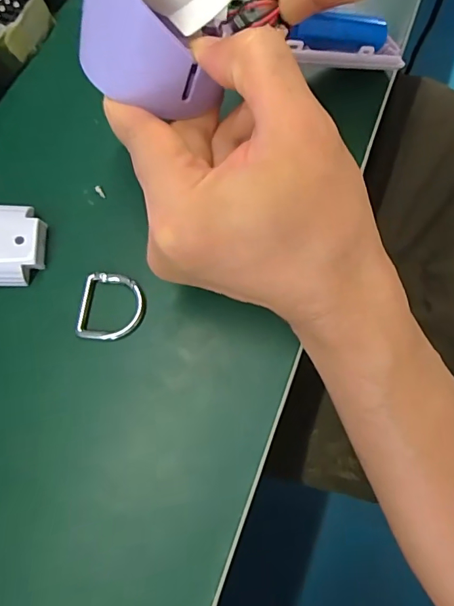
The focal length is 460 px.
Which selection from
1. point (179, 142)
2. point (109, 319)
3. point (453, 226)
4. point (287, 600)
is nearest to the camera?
point (179, 142)

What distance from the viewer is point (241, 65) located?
0.158 metres

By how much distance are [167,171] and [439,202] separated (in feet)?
1.010

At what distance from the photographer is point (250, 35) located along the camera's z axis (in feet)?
0.508

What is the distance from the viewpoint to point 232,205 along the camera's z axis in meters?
0.153

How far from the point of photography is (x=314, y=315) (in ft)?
0.588

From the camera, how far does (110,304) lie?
0.241m

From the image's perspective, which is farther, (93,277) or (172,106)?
(93,277)

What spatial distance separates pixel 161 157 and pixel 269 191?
44 millimetres

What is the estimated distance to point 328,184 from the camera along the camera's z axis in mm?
157

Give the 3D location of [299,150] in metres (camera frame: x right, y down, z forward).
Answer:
(0.025, -0.053, 0.155)

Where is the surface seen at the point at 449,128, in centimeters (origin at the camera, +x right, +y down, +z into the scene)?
(20.8, -16.4, 40.4)

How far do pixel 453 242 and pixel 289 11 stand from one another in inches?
10.16

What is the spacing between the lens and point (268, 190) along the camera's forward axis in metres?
0.153

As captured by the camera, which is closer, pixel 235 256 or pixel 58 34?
pixel 235 256

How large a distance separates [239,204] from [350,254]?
4.6 centimetres

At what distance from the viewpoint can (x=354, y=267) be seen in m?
0.169

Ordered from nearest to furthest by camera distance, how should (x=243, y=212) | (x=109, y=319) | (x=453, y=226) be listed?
(x=243, y=212) → (x=109, y=319) → (x=453, y=226)

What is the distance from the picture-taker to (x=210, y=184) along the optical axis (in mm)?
158

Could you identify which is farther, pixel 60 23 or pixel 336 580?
pixel 336 580

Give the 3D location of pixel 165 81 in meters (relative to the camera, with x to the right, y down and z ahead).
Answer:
(-0.024, -0.090, 0.184)

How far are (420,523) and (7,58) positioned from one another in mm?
320

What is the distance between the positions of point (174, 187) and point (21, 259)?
0.375 feet
